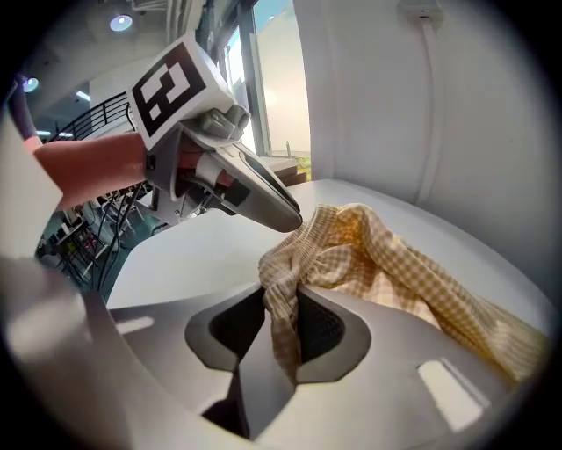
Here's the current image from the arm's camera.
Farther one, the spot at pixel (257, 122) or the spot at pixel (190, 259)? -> spot at pixel (257, 122)
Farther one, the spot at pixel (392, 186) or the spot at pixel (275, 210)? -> spot at pixel (392, 186)
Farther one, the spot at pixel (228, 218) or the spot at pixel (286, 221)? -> spot at pixel (228, 218)
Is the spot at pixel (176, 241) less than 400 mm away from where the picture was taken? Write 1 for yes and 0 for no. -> 1
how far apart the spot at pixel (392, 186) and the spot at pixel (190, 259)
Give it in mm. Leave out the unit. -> 474
